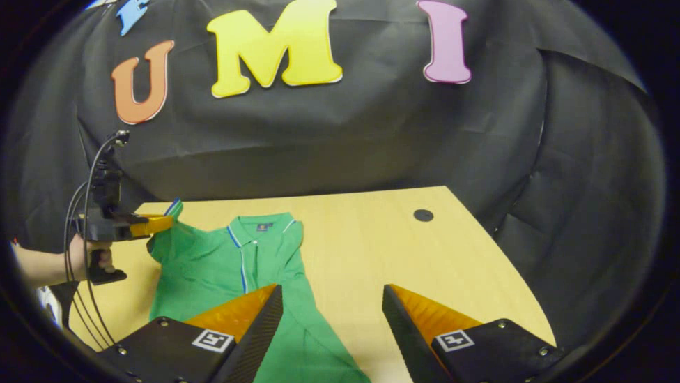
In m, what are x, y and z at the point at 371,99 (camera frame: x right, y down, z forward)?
(0.082, -0.263, 0.518)

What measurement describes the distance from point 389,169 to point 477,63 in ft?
1.53

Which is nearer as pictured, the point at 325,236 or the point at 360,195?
the point at 325,236

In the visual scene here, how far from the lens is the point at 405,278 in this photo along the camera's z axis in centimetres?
37.9

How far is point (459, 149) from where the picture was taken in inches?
23.70

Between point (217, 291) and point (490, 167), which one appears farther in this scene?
point (490, 167)

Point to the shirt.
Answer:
(302, 358)

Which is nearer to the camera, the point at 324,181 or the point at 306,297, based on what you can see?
the point at 306,297

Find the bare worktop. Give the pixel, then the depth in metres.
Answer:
(387,241), 0.476 metres

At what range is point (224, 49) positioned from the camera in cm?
41.5

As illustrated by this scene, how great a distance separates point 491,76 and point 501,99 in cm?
8.9

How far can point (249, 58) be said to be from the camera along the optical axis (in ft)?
1.44

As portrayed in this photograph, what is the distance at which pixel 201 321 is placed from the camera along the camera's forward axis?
0.260 ft

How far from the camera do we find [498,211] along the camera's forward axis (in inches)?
28.98

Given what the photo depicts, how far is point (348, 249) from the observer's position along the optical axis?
1.498 feet

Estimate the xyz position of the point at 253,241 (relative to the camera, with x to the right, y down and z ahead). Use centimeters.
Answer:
(-19.7, 13.0, 47.7)

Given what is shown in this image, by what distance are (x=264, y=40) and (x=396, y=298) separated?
2.058ft

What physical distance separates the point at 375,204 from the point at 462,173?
32.5 centimetres

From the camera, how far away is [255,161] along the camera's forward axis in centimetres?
59.2
